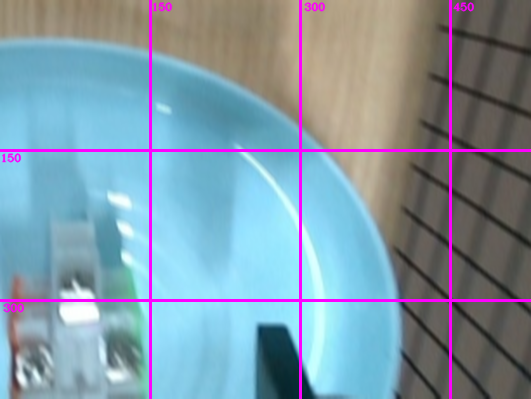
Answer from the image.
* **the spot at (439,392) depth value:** 7.7 inches
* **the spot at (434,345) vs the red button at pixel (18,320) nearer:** the red button at pixel (18,320)
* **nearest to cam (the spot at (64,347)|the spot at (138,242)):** the spot at (64,347)
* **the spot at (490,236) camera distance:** 6.9 inches
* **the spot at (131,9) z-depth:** 6.1 inches
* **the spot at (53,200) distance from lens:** 6.5 inches
